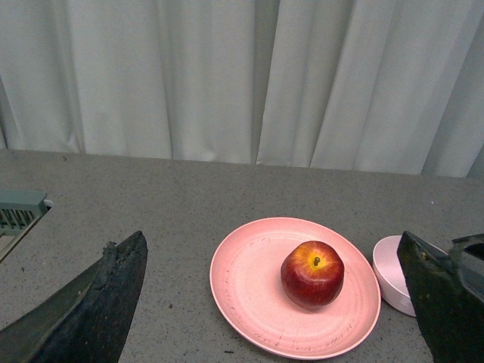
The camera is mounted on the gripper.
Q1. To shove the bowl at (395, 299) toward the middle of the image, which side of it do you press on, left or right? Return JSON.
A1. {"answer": "right"}

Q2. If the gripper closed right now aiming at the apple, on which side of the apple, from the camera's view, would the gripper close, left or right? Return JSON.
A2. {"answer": "left"}

